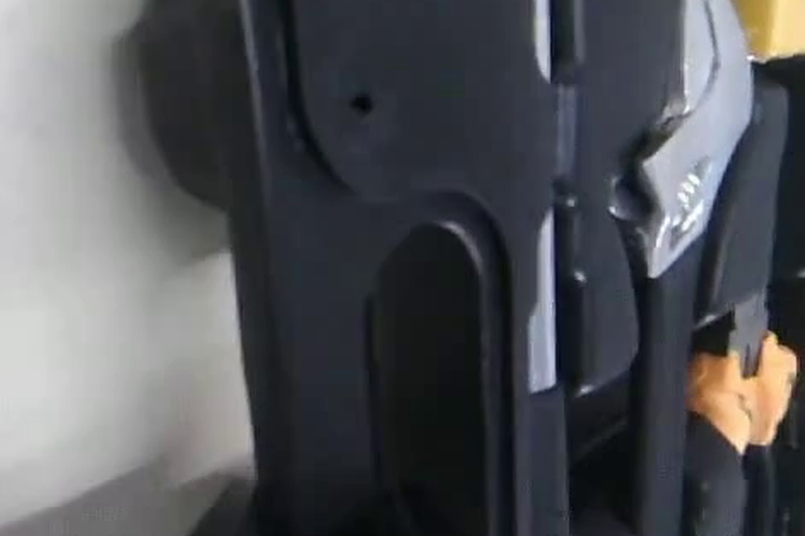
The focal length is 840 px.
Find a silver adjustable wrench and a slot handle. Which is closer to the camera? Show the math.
Silver adjustable wrench: at (686, 185), depth ~ 15.7 cm
Slot handle: at (438, 390), depth ~ 12.5 cm
Compare the depths: 12.5 < 15.7
Answer: slot handle
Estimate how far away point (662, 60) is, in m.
0.148
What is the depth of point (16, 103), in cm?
10.9
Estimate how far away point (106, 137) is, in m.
0.118
